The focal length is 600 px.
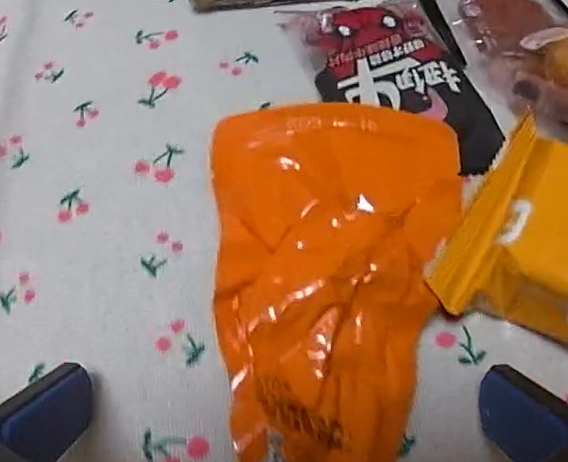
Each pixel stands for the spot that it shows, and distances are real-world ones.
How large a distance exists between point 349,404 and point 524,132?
98 mm

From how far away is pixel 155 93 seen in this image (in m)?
0.21

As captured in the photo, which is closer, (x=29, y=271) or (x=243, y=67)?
(x=29, y=271)

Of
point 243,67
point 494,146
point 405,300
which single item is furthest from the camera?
point 243,67

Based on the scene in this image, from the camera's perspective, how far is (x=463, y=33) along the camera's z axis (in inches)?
8.77

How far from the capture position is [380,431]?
141 millimetres

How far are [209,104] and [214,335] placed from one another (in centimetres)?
8.6

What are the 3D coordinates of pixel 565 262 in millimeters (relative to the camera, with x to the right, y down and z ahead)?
(70, 8, 137)

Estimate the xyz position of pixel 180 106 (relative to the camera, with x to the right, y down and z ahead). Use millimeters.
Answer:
(-36, -44, 204)

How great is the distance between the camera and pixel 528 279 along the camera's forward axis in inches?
5.58

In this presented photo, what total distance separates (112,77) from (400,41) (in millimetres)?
106

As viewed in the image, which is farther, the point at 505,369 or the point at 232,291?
the point at 232,291

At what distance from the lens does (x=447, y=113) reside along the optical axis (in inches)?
7.24

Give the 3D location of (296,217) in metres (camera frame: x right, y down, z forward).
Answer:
(0.003, -0.004, 0.162)

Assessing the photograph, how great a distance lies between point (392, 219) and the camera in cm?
15.5

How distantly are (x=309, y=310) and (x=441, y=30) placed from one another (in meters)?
0.14

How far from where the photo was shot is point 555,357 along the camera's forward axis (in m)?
0.15

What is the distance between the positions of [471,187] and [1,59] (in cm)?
18.9

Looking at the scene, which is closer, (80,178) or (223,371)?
(223,371)

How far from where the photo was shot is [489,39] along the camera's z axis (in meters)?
0.22

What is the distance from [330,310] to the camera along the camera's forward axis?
0.14 meters

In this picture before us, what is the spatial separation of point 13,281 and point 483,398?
5.44 inches

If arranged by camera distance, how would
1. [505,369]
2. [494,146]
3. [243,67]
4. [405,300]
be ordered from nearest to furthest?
[505,369] < [405,300] < [494,146] < [243,67]
